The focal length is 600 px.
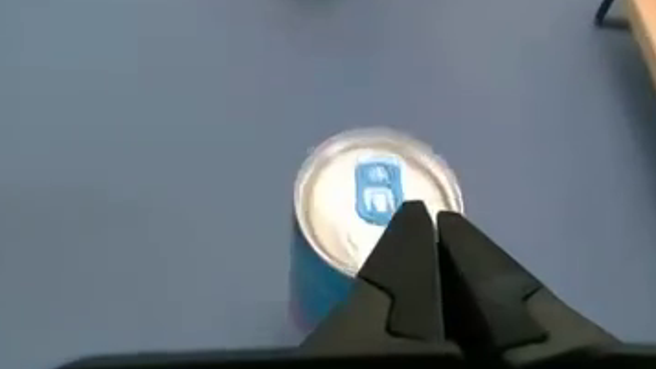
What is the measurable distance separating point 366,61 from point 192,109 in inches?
4.66

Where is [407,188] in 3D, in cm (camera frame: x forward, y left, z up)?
(18.9, -2.5, -0.1)

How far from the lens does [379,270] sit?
0.078 metres

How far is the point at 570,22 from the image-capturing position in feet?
1.438

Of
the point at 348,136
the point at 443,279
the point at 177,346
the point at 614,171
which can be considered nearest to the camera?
the point at 443,279

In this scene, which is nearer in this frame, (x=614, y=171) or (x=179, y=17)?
(x=614, y=171)

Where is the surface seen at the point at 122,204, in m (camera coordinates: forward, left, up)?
(0.330, 0.108, -0.010)

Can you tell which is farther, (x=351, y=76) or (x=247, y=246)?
(x=351, y=76)

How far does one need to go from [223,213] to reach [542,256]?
178 millimetres

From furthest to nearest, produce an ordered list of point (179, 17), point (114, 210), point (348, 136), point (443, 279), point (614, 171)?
point (179, 17)
point (614, 171)
point (114, 210)
point (348, 136)
point (443, 279)

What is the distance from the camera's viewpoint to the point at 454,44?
1.360 ft

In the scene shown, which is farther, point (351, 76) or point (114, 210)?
point (351, 76)

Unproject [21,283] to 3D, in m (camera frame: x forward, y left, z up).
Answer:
(0.302, 0.145, -0.046)

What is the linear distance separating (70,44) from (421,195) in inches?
11.51

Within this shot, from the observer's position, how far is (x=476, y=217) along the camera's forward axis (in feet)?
1.121

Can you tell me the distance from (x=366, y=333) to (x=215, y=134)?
30.7 cm

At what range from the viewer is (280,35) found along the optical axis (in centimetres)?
40.6

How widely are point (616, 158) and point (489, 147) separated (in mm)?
85

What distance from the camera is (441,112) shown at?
0.381 m

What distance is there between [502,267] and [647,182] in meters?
0.336

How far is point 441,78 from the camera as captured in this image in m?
0.397

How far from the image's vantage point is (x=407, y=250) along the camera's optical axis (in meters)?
0.085

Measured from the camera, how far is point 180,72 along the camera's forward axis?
15.07 inches
